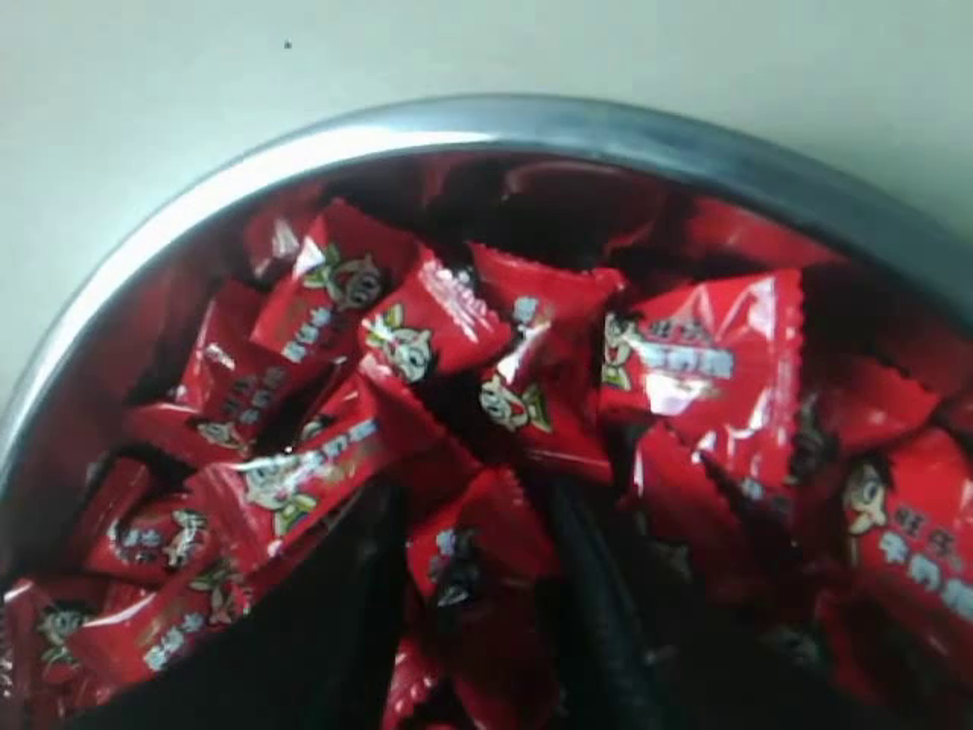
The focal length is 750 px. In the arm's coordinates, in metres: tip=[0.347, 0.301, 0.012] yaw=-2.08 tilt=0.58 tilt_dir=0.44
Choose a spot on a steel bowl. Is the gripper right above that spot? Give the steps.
Steel bowl: pixel (63, 418)
Spot straight below the gripper: (480, 531)
Offset right in the image: about -0.096 m
Offset up in the image: about 0.010 m
Image right, in the arm's axes = (cos(yaw), sin(yaw)) = (cos(-2.08), sin(-2.08)) = (-0.487, -0.873)
Image up, in the arm's axes = (-sin(yaw), cos(yaw)) = (0.873, -0.487)
Move = offset right * image right + offset up * image up = -0.096 * (-0.487, -0.873) + 0.010 * (0.873, -0.487) = (0.055, 0.079) m
New position = tip + move = (0.347, 0.301) + (0.055, 0.079) = (0.402, 0.380) m
Distance to move = sqrt(0.055^2 + 0.079^2) = 0.096 m
Lined up (within 0.02 m)? 0.096 >= 0.02, so no
